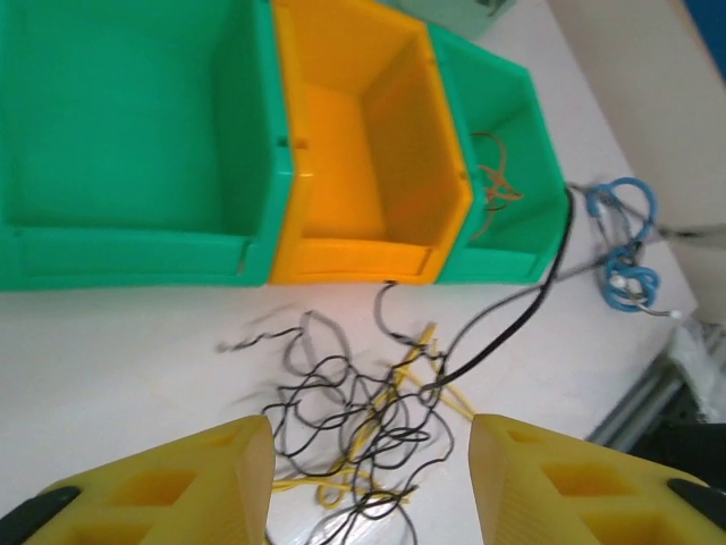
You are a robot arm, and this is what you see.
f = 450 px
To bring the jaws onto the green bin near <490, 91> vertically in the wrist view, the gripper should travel 5 centimetres up.
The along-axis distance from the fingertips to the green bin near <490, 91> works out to 34 centimetres.
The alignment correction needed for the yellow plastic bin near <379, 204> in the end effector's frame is 1 centimetre to the right and 3 centimetres down.
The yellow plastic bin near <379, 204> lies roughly 26 centimetres from the fingertips.
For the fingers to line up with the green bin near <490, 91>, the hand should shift 11 centimetres to the right.
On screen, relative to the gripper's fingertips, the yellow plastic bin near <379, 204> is higher.
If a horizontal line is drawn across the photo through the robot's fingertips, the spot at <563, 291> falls above it.
